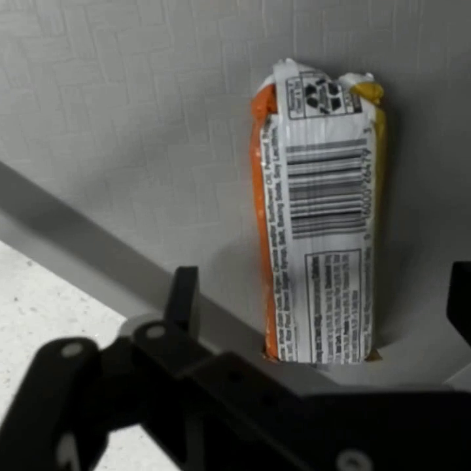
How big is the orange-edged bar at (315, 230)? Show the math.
Physical span ~ 10.8 cm
Edge pixels: (311, 364), (320, 71)
Span in the image = sqrt((320 - 311)**2 + (364 - 71)**2) = 293 px
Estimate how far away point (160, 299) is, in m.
0.193
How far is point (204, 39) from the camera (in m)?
0.156
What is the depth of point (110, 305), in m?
0.190
